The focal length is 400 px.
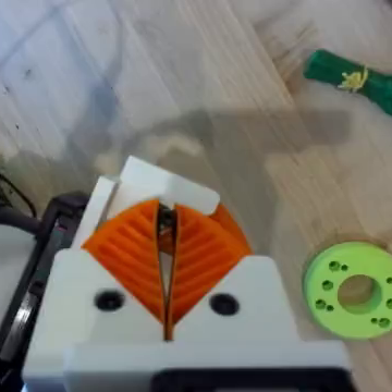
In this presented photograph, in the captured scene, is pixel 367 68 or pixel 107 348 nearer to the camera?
pixel 107 348

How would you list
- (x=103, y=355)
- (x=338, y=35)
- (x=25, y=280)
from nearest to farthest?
(x=103, y=355) < (x=25, y=280) < (x=338, y=35)

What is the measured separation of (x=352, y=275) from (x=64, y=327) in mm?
335

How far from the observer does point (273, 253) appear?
15.27 inches

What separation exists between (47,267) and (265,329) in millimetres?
126

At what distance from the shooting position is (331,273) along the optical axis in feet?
1.232

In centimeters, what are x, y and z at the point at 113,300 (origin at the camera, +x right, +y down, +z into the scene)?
(-2.6, 3.3, 12.2)

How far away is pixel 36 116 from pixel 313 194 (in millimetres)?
271

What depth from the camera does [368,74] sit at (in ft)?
1.114

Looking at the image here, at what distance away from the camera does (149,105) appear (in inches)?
14.39

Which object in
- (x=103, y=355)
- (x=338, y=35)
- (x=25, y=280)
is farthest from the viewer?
(x=338, y=35)

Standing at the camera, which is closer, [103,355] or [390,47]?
[103,355]

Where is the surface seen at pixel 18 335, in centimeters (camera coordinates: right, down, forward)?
(-9.1, 7.2, 19.7)

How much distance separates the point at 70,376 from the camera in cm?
9.2

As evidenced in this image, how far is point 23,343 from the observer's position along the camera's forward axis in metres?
0.200

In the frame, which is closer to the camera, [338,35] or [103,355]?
[103,355]

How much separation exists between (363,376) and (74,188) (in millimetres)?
337

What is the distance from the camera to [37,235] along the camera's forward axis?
0.196m

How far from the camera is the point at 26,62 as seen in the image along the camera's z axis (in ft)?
1.183

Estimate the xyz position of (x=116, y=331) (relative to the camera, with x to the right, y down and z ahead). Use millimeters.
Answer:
(-22, 37, 107)

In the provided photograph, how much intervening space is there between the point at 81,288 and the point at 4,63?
0.321 meters

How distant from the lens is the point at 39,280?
0.195 m

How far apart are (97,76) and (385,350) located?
378 mm
